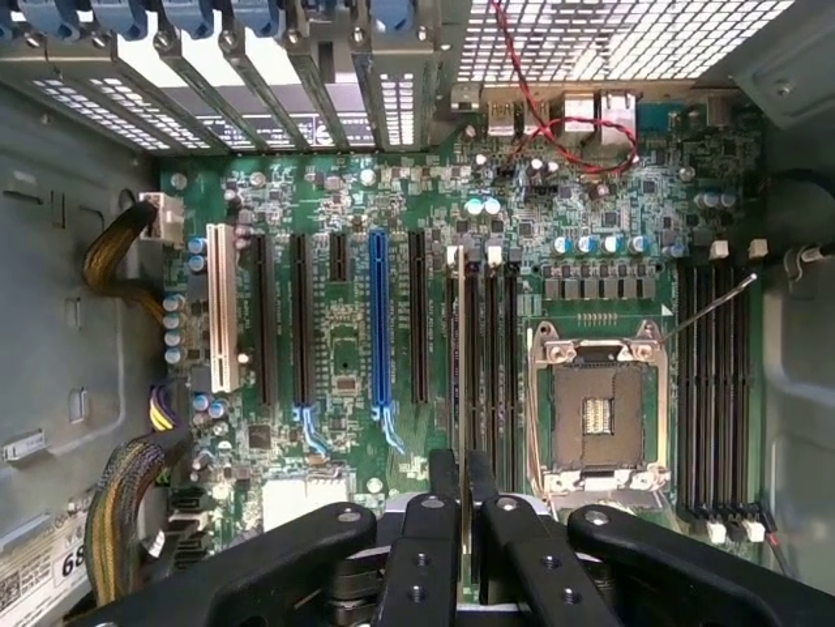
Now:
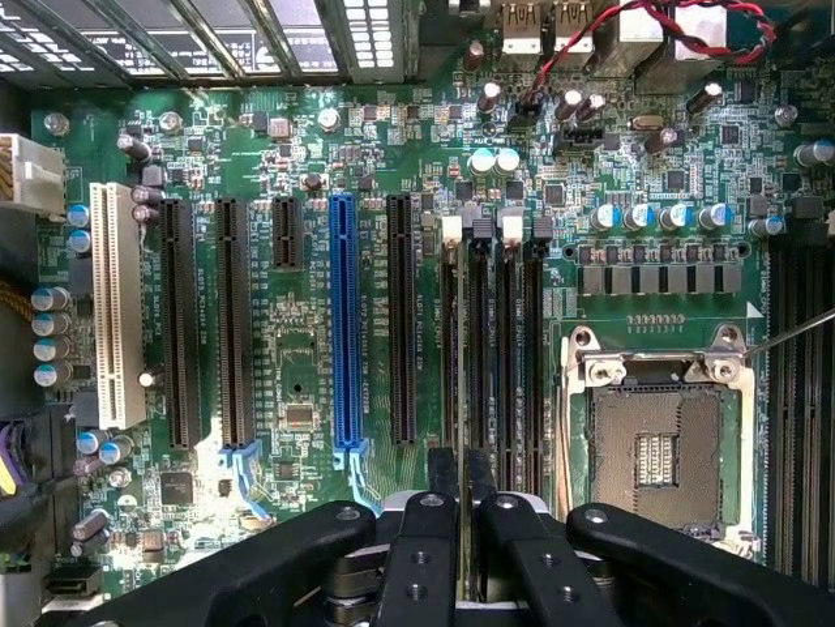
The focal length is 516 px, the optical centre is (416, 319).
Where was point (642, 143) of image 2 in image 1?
[587, 193]
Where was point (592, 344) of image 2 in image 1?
[552, 334]
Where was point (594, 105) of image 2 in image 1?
[551, 169]
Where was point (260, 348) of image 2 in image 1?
[319, 337]
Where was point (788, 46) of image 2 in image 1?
[688, 126]
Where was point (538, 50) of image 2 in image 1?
[512, 132]
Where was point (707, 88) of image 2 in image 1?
[629, 156]
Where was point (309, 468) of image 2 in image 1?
[353, 422]
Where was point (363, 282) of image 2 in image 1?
[391, 291]
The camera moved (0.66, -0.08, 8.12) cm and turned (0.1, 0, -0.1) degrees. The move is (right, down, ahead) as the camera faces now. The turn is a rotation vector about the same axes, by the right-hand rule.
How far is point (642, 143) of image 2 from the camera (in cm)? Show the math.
Match in image 1: (587, 193)
Lens distortion: small
Without the rotation = (587, 193) rotated by (-0.1, 0, 0.1) degrees = (587, 194)
Disparity in x = 587 - 642 = -55 px
Pixels from centre = 587 - 416 = 171 px
Depth = (focal length * move right - pixels from centre * move ahead) / disparity = (516 * 0.66 - 171 * 8.12) / (-55) = (340.56 - 1388.52) / (-55) = -1047.96 / (-55) = 19.1 cm
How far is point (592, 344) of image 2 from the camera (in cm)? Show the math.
Match in image 1: (552, 334)
Lens distortion: small
Without the rotation = (552, 334) rotated by (-0.1, 0, 0.1) degrees = (552, 335)
Disparity in x = 552 - 592 = -40 px
Pixels from centre = 552 - 416 = 136 px
Depth = (focal length * move right - pixels from centre * move ahead) / disparity = (516 * 0.66 - 136 * 8.12) / (-40) = (340.56 - 1104.32) / (-40) = -763.76 / (-40) = 19.1 cm
